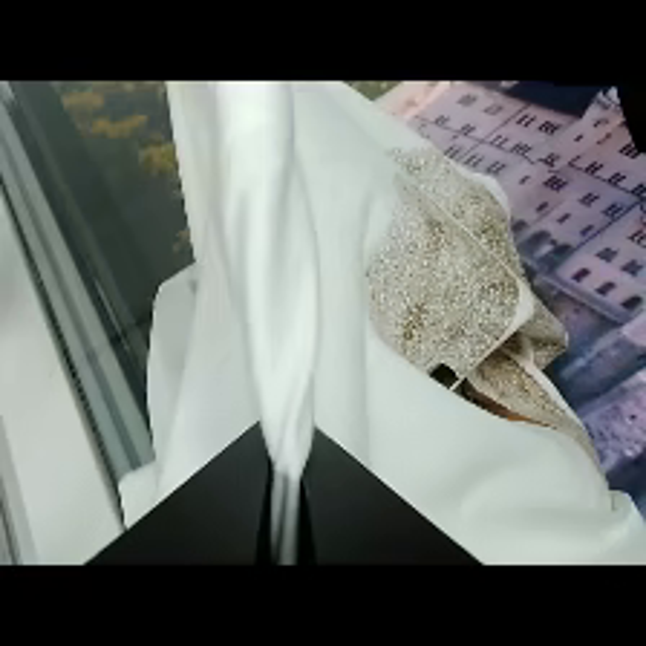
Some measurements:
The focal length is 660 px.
From where the picture was taken, the surface at column 67, row 442 is about 0.53 m away.
The camera is separated from the surface at column 102, row 356 by 0.56 m.
The camera sees the surface at column 543, row 165 at a depth of 0.49 m.
Looking at the surface at column 36, row 160 and the surface at column 30, row 534, the one further back is the surface at column 36, row 160.
